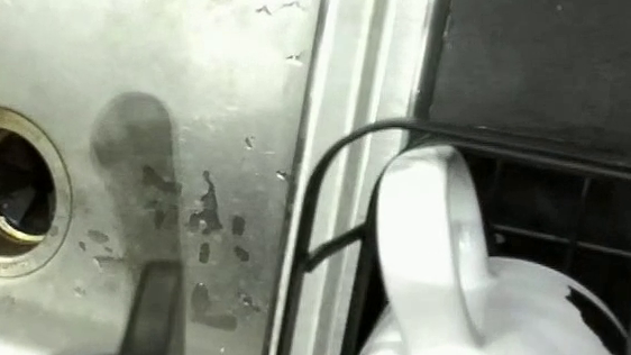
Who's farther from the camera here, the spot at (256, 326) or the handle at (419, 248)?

The spot at (256, 326), by depth.

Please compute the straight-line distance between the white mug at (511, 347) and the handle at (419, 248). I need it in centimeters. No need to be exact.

Around 3cm.

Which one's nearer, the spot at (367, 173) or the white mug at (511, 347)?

The white mug at (511, 347).

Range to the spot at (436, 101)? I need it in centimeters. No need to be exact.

Maybe 31cm.

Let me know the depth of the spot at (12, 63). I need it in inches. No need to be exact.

Depth: 20in.

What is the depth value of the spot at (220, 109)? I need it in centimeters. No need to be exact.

48cm or so.

